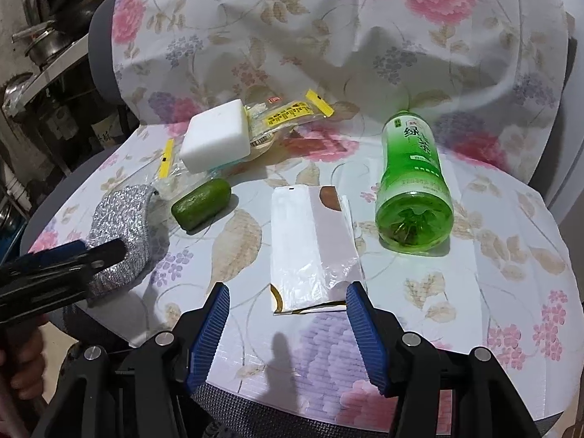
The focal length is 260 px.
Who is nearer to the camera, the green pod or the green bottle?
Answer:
The green bottle
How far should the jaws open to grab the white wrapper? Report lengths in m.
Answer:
0.071 m
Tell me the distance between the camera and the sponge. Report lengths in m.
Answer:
0.244 m
